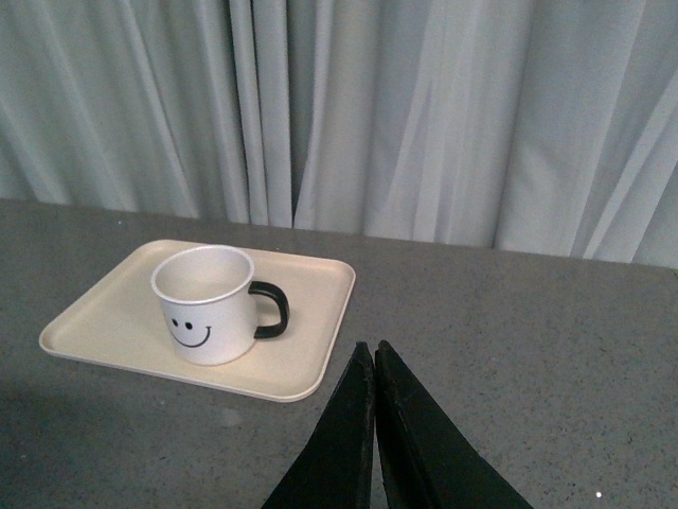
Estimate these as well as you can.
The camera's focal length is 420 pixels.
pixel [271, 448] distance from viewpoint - 34 centimetres
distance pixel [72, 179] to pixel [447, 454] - 84 centimetres
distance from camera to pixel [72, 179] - 73 centimetres
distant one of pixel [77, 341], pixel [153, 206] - Pixel [153, 206]
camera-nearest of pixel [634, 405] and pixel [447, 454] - Pixel [447, 454]
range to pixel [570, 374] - 40 centimetres
